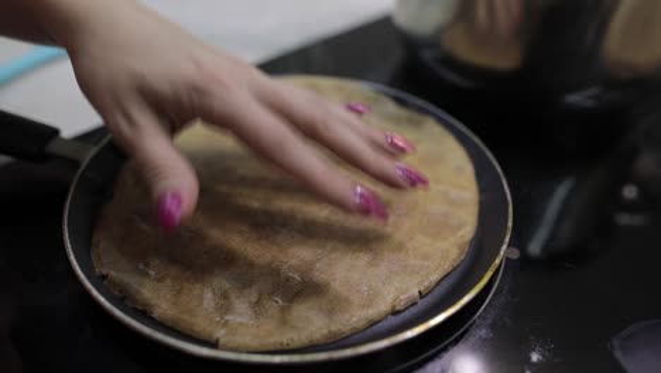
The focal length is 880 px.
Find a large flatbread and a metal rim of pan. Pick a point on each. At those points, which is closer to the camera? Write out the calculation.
Large flatbread: pixel (290, 240), depth ≈ 46.6 cm
Metal rim of pan: pixel (300, 356), depth ≈ 40.1 cm
Comparison: 40.1 < 46.6
Closer to the camera: metal rim of pan
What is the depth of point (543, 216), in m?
0.526
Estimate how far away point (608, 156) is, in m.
0.580
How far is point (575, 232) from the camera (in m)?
0.521
